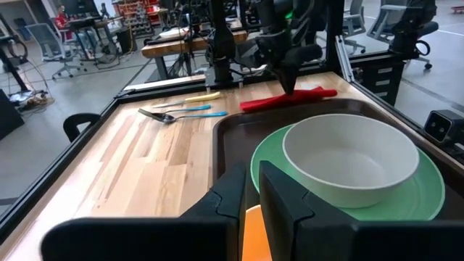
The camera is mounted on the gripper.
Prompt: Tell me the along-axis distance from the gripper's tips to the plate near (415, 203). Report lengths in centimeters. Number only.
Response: 15.6

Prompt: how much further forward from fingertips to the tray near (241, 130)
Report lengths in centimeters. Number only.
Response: 41.7

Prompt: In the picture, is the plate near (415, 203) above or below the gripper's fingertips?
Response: below

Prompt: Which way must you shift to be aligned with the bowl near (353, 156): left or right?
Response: right

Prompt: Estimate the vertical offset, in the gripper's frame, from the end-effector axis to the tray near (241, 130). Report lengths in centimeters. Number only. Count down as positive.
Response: +12.7

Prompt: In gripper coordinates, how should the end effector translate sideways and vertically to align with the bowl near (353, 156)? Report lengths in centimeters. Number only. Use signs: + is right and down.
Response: [+19.1, +11.7]

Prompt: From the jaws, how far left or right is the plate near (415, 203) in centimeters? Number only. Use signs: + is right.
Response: +22.4

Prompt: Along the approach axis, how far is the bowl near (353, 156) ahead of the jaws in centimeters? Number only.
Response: 26.1

